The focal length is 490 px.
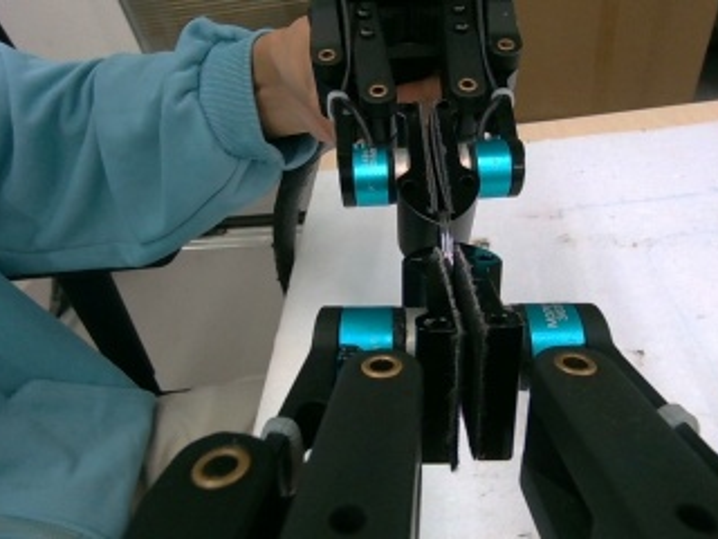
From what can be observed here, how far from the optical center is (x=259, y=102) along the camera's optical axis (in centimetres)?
28.4

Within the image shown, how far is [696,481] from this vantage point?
4.6 cm

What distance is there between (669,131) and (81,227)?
1.892 ft

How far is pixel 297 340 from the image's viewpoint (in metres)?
0.384

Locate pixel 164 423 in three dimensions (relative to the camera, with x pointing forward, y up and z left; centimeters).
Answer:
(49.1, -15.0, 18.8)

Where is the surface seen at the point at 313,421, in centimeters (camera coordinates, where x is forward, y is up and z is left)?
(7.7, -2.4, 0.7)

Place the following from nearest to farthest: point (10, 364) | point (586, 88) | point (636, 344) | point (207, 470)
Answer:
1. point (207, 470)
2. point (636, 344)
3. point (10, 364)
4. point (586, 88)

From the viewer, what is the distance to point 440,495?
0.887ft

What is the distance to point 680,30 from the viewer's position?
63.30 inches

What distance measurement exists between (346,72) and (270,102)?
14.6cm

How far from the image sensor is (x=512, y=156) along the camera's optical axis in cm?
12.9

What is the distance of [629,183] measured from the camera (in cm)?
45.4

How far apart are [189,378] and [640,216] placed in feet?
3.554

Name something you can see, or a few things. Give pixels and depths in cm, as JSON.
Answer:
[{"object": "strip", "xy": [449, 239], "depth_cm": 11.5}]

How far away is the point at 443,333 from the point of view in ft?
0.267

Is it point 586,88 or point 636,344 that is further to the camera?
point 586,88

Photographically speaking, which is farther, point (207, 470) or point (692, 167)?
point (692, 167)

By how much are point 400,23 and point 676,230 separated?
13.55 inches
